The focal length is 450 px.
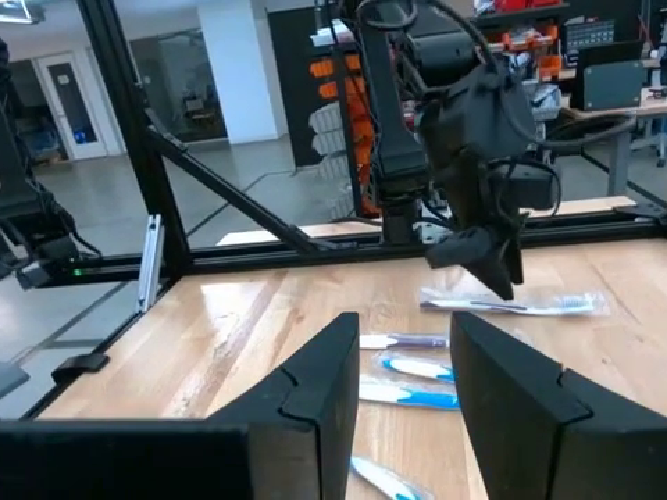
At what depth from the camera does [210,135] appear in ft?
18.592

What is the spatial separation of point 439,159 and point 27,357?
102.93 inches

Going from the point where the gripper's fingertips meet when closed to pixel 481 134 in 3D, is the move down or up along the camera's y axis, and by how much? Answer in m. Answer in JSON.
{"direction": "up", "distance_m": 0.117}

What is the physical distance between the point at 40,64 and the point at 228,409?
6299 millimetres

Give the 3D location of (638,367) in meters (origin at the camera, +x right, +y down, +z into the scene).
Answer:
(0.268, 0.103, 0.374)

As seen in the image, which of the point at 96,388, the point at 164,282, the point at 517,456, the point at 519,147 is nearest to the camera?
the point at 517,456

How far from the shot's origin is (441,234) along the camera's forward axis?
65.6cm

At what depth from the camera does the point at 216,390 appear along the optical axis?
0.456 meters

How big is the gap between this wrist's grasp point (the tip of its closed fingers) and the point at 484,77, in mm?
330

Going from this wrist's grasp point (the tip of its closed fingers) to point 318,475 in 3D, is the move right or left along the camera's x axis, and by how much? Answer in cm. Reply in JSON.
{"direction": "left", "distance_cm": 1.9}

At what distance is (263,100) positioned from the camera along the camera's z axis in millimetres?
5448

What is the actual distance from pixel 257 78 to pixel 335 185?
10.045 ft

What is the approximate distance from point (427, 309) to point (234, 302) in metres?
0.271

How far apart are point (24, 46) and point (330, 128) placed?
14.122 feet

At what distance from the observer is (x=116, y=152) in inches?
215.69

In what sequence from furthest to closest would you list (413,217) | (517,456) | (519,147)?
1. (413,217)
2. (519,147)
3. (517,456)

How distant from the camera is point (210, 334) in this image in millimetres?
564

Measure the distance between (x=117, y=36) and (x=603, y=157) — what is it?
3.947 metres

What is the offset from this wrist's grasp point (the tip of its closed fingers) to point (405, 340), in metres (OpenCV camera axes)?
(0.060, 0.078, 0.365)

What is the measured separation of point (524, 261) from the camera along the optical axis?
0.592 m

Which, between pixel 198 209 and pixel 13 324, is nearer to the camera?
pixel 13 324

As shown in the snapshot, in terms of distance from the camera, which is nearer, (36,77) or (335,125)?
(335,125)

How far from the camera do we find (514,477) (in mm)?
69

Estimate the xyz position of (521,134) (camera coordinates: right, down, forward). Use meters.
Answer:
(0.158, -0.097, 0.364)

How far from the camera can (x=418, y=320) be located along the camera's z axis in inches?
20.07

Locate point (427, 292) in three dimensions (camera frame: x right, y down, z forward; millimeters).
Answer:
(120, 54, 562)

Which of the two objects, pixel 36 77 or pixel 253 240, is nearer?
pixel 253 240
